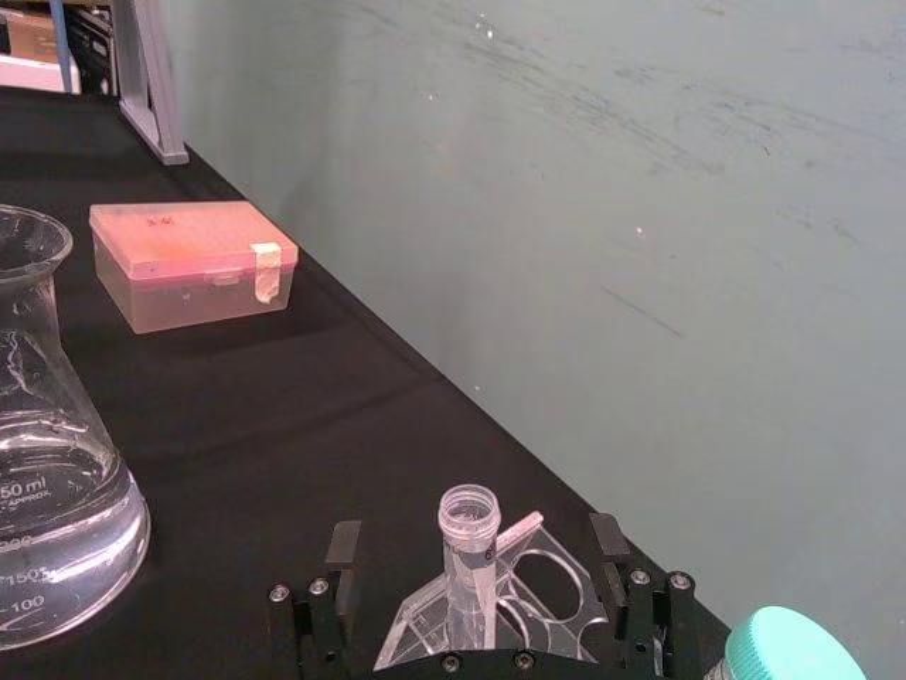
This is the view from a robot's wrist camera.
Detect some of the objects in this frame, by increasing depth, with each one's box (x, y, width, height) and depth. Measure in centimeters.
1. bottle with turquoise cap: [705, 606, 161, 74]; 15.6 cm
2. clear plastic tube: [439, 484, 62, 166]; 16.9 cm
3. glass flask: [0, 205, 150, 445]; 20.0 cm
4. pink plastic box: [91, 201, 208, 132]; 35.3 cm
5. gray metal frame: [112, 0, 76, 164]; 63.8 cm
6. brown cardboard box: [4, 13, 54, 51]; 134.3 cm

